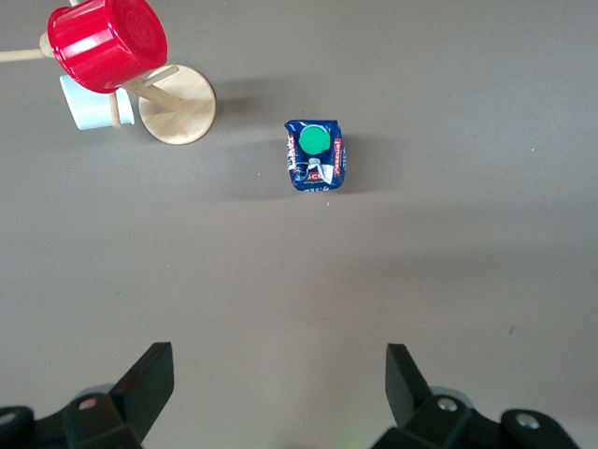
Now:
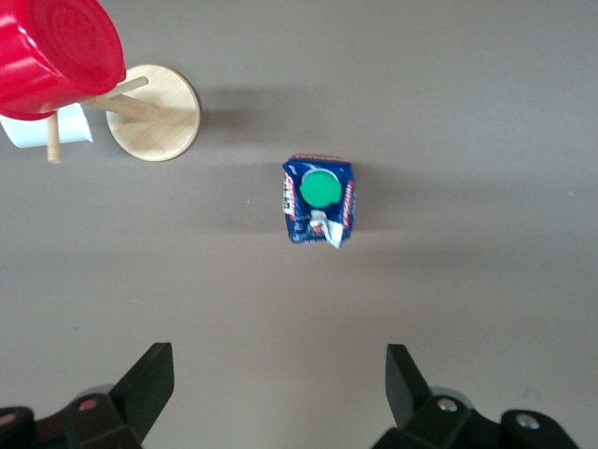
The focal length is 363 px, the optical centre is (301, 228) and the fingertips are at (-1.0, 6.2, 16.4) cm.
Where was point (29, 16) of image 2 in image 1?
[112, 13]
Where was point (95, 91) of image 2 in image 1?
[152, 66]
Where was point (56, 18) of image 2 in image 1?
[127, 16]
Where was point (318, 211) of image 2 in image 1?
[314, 158]
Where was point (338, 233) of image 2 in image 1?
[330, 172]
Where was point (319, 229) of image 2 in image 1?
[315, 174]
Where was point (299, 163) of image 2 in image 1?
[297, 122]
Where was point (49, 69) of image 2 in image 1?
[125, 50]
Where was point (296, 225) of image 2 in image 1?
[298, 171]
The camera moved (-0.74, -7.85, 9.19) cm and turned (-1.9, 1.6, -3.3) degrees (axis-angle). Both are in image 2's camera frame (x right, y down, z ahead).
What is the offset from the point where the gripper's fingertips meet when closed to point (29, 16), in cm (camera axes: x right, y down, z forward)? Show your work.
Match in image 1: (112, 13)
Lens distortion: small
With the camera's turn undone = (112, 13) rotated by (1.9, -1.6, 3.3) degrees = (108, -18)
Disparity in x = 108 - 29 = 79 px
Pixels from centre = 108 - 301 = -193 px
Depth = (focal length · move right - pixels from centre · move ahead) / disparity = (363 · (-0.74) - (-193) · 9.19) / 79 = (-268.62 - (-1773.67)) / 79 = 1505.05 / 79 = 19.1 cm
Right of the camera ≈ -14.5 cm
Down from the camera ≈ -11.3 cm
From the fingertips = (right, down, depth) - fingertips = (-14.5, -11.3, 19.1) - (-1.0, 6.2, 16.4) = (-13.5, -17.5, 2.7) cm
Between the fingers? no
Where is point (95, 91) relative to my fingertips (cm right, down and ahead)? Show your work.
Match in image 1: (152, 66)
Lens distortion: small
With the camera's turn undone = (152, 66) rotated by (1.9, -1.6, 3.3) degrees = (148, 40)
Disparity in x = 148 - 95 = 53 px
Pixels from centre = 148 - 301 = -153 px
Depth = (focal length · move right - pixels from centre · move ahead) / disparity = (363 · (-0.74) - (-153) · 9.19) / 53 = (-268.62 - (-1406.07)) / 53 = 1137.45 / 53 = 21.5 cm
Right of the camera ≈ -12.4 cm
Down from the camera ≈ -8.2 cm
From the fingertips = (right, down, depth) - fingertips = (-12.4, -8.2, 21.5) - (-1.0, 6.2, 16.4) = (-11.4, -14.4, 5.1) cm
Between the fingers? no
